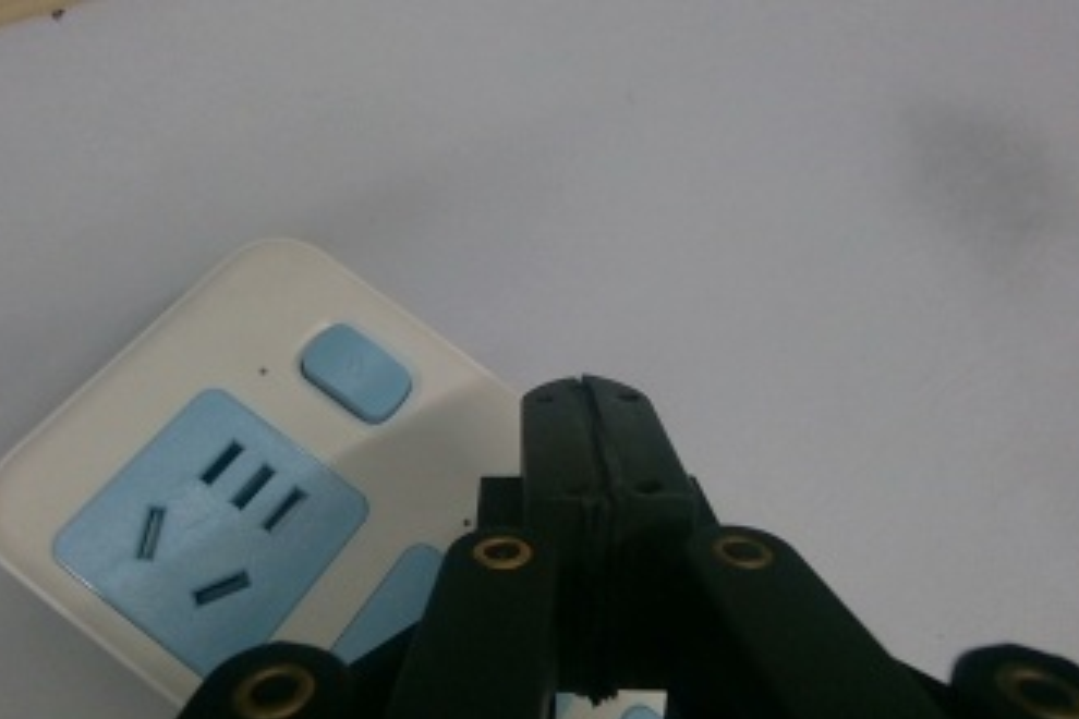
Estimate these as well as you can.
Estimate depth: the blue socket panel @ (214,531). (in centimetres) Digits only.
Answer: 10.7
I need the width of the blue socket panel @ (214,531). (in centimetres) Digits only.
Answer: 3.4
